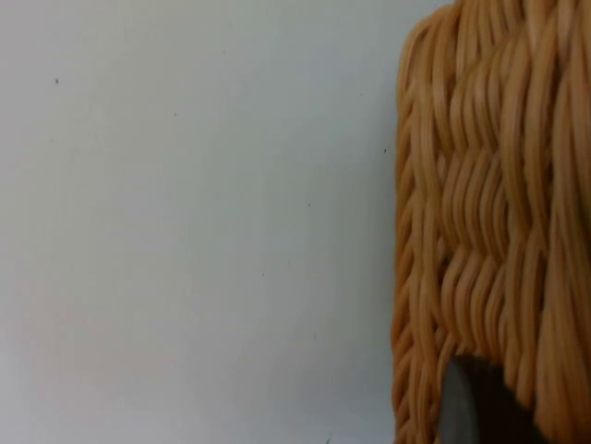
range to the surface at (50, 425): 0.182 meters
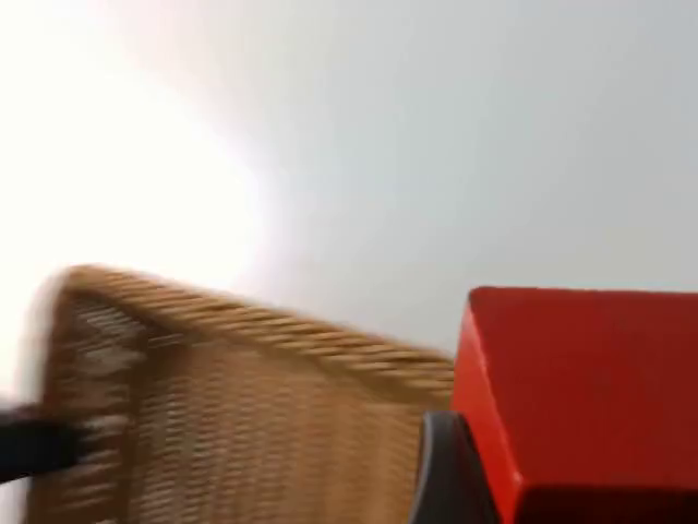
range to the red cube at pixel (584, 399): 0.095 meters
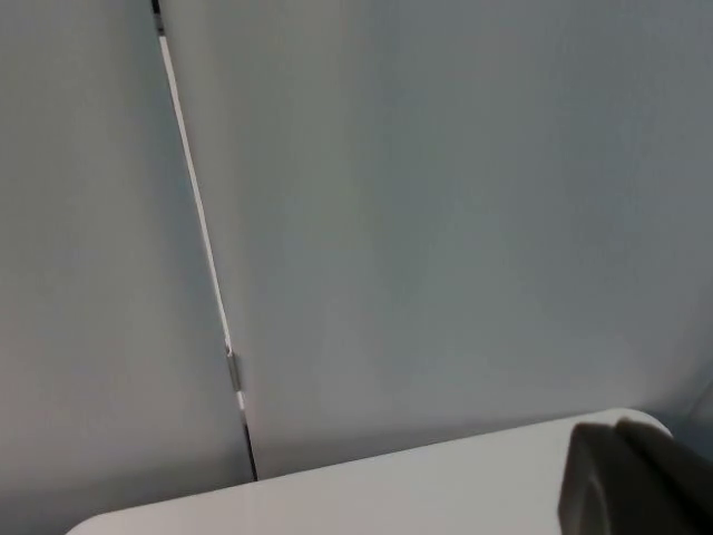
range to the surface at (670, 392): 0.606 meters
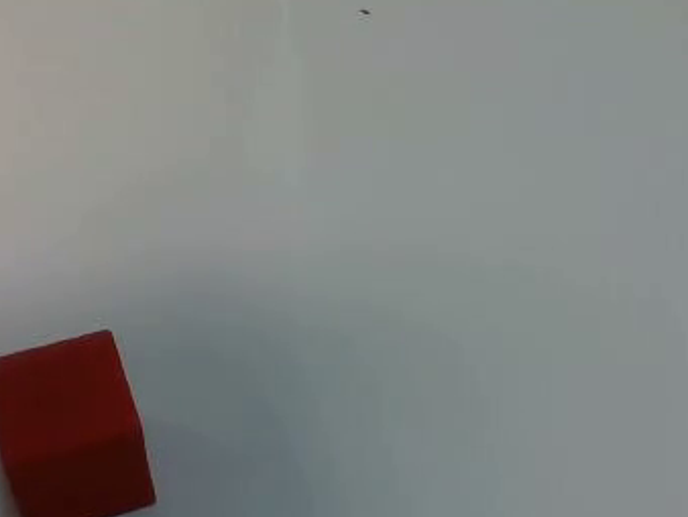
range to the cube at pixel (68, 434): 0.425 meters
